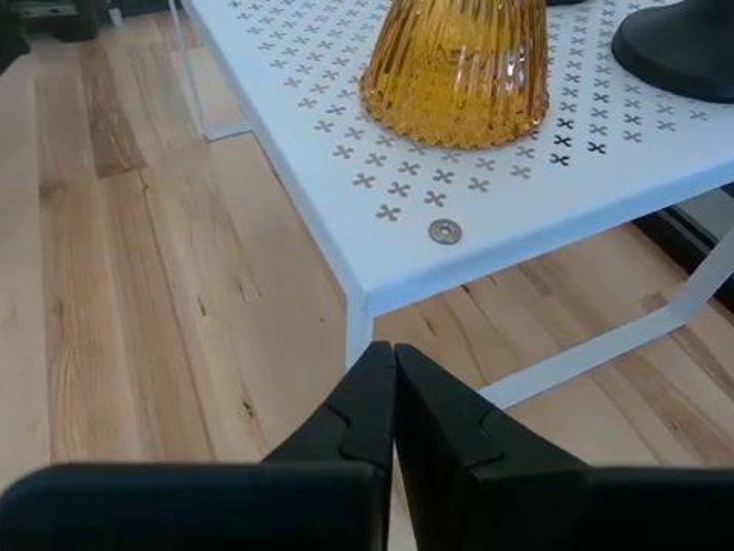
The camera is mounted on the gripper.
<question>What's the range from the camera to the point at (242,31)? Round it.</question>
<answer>21 cm</answer>
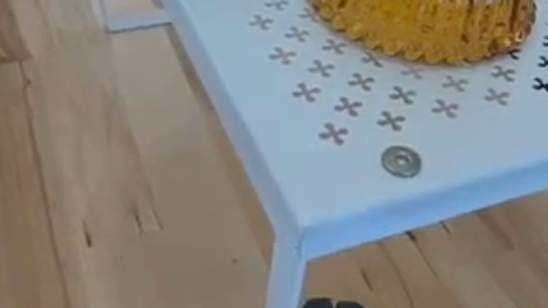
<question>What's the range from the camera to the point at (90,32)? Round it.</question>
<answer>43 cm</answer>
